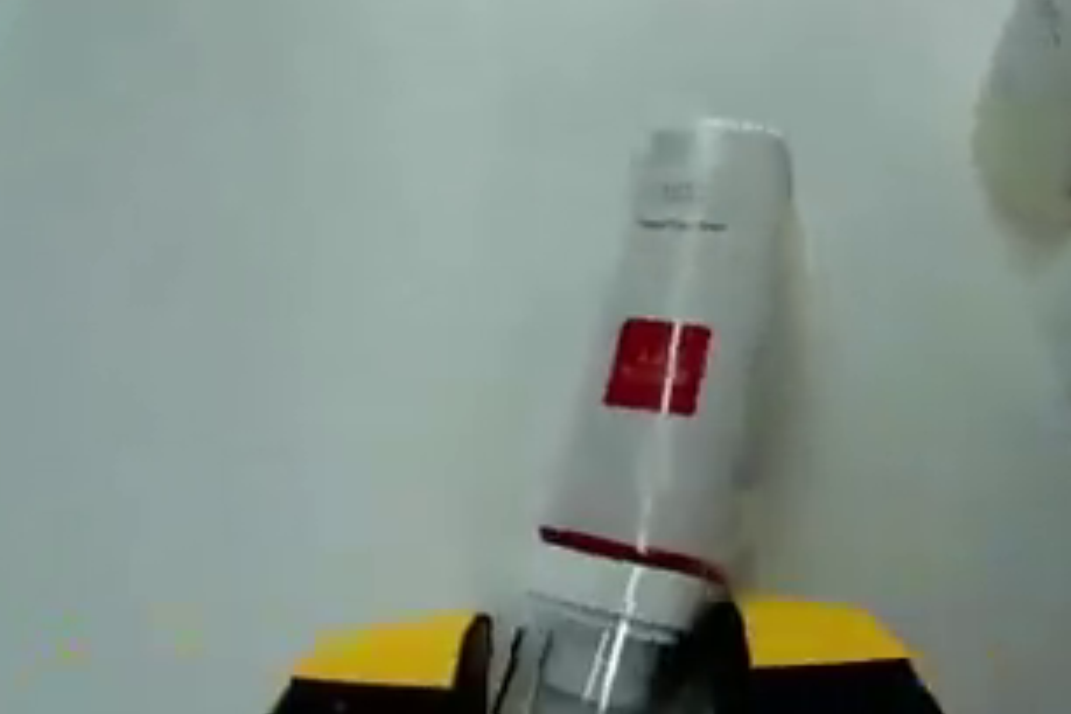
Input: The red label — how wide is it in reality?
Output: 1.4 cm
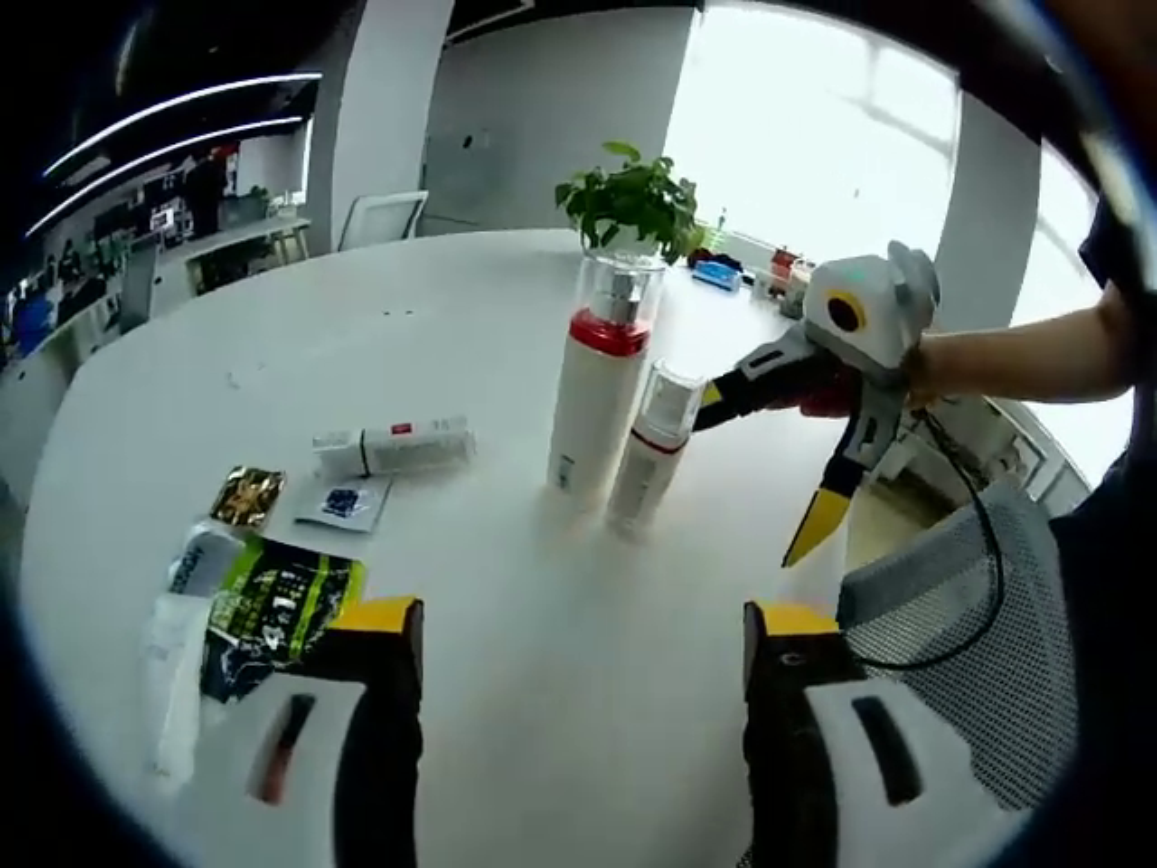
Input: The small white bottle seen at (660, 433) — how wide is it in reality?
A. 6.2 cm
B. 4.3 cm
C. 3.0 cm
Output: C. 3.0 cm
